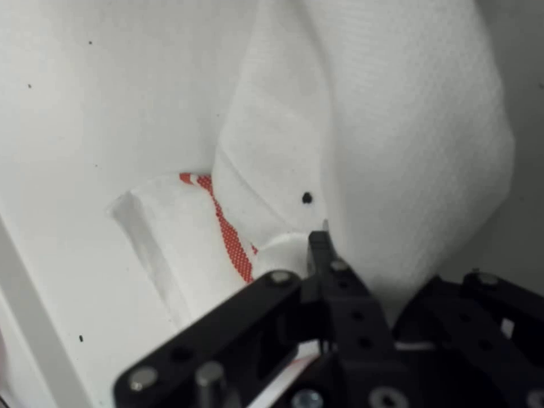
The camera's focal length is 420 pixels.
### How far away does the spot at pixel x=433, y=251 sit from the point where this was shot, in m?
Its depth is about 0.118 m.

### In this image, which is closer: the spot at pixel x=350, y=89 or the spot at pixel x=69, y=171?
That would be the spot at pixel x=350, y=89.

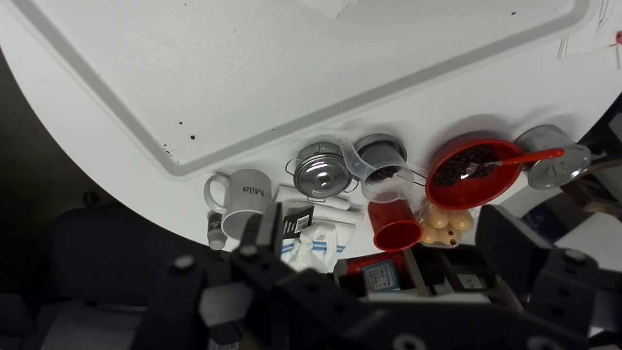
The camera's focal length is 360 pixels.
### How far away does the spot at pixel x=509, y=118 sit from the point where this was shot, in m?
Its depth is about 0.595 m.

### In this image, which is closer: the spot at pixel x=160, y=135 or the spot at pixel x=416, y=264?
That would be the spot at pixel x=160, y=135.

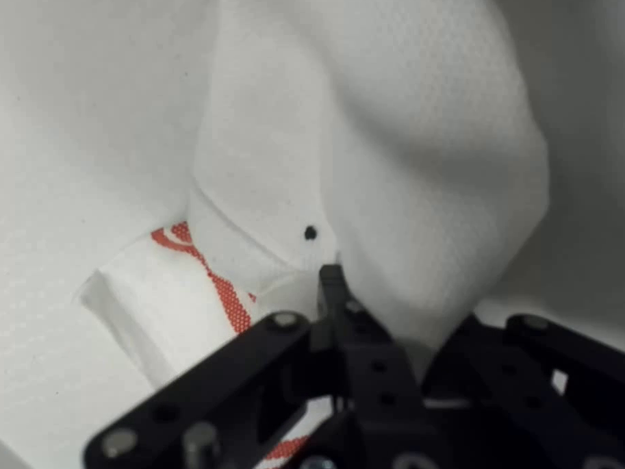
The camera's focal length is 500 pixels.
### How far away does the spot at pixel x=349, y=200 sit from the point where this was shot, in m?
Its depth is about 0.135 m.

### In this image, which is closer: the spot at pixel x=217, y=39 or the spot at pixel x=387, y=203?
That would be the spot at pixel x=387, y=203.

